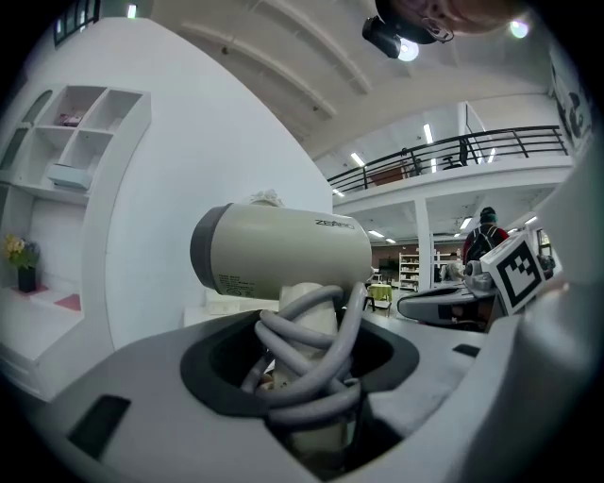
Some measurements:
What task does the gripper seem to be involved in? It seems to be handling a hair dryer with its cord wrapped around the handle.
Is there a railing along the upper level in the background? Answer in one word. Yes
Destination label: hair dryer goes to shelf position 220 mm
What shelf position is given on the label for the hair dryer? 220 mm
I'd like to know how much farther the surface at (373, 178) is than the hair dryer at pixel (284, 249) from where the camera is. Roughly is fine. Approximately 3.3 m.
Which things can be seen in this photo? A hair dryer with a coiled grey cord, white shelves, a potted plant with flowers, a black-and-white square marker, a balcony railing and a person with a backpack.
